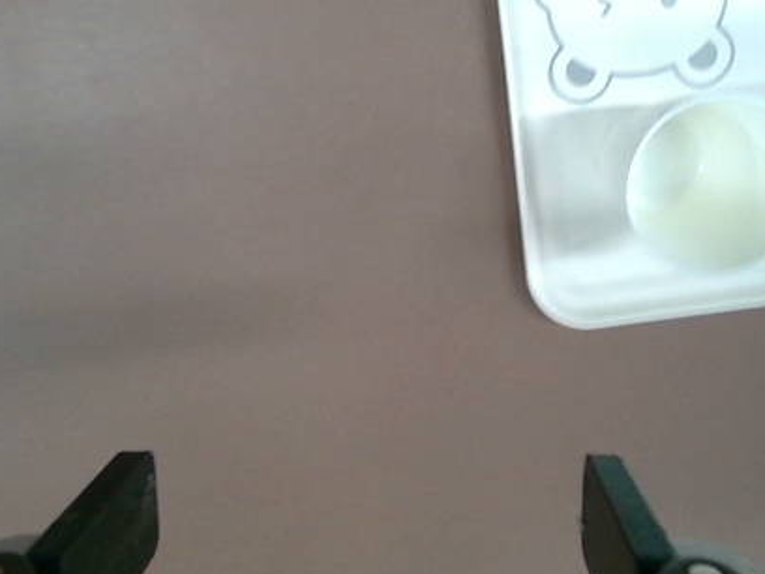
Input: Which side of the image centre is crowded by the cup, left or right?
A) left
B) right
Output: B)
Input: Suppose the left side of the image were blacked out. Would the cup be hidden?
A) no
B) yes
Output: A)
